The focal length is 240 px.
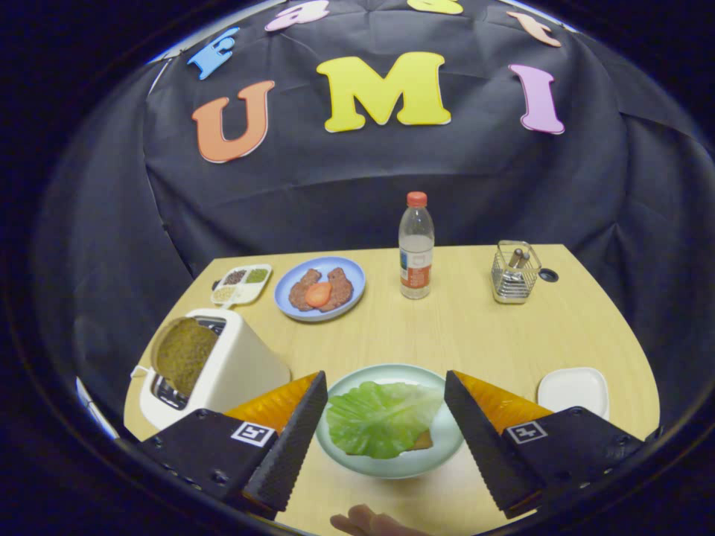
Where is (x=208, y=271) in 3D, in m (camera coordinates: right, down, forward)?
(-0.518, 0.010, 0.707)

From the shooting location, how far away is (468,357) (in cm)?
32.4

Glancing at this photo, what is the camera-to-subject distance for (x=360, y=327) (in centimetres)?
42.7

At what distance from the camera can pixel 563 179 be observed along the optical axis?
521mm

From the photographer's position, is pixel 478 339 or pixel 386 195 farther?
pixel 386 195

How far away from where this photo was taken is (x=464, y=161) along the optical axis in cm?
58.2

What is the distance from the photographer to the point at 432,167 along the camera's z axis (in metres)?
0.611

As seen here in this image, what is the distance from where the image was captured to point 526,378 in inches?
10.18

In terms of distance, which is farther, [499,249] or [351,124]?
[351,124]

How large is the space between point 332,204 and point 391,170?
8.35 inches

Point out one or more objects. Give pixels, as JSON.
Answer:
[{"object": "plate", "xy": [418, 462]}]

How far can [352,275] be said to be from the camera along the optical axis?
1.764ft

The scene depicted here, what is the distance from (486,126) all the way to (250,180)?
74.9 centimetres

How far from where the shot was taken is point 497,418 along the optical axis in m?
0.070

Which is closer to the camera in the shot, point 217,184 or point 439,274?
point 439,274

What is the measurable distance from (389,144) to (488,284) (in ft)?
1.654

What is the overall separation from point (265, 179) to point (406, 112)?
481 millimetres

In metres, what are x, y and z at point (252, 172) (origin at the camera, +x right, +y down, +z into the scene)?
(-0.350, -0.350, 0.662)
